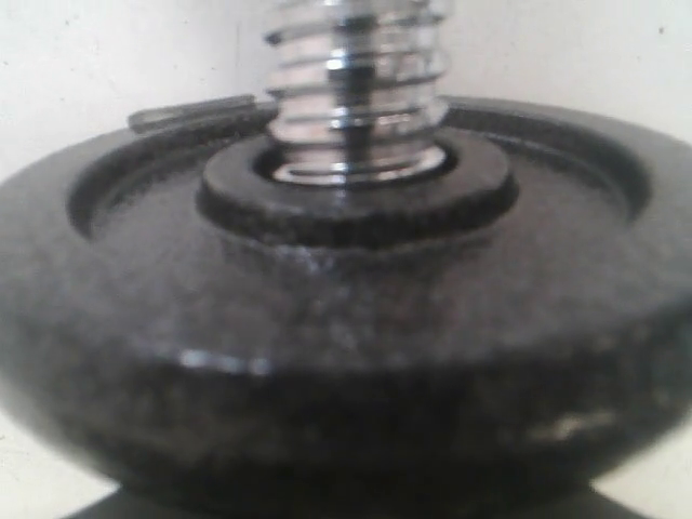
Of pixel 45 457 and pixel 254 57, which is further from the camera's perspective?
pixel 45 457

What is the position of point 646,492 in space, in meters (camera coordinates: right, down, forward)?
(0.091, 0.078, 0.162)

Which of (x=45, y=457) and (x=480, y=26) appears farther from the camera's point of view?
(x=45, y=457)

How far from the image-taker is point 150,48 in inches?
4.52

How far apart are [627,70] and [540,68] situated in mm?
18

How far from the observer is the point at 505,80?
0.380 ft

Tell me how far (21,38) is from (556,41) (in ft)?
0.374

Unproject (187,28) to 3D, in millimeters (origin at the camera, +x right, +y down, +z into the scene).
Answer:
(-33, -44, 113)

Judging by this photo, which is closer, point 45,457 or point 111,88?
point 111,88

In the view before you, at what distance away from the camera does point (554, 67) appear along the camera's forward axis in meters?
0.115

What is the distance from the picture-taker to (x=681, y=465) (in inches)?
6.30

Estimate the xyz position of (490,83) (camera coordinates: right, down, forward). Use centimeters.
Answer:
(3.2, -3.3, 11.6)

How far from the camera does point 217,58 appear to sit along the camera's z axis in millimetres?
115

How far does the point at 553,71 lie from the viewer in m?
0.115

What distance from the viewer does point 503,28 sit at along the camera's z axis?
0.113 metres

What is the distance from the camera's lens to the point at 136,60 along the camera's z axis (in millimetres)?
116

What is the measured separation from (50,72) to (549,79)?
108mm

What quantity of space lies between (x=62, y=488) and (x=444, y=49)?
0.160 metres

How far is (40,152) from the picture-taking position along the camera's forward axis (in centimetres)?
12.1

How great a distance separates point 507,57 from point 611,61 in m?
0.022

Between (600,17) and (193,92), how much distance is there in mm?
88
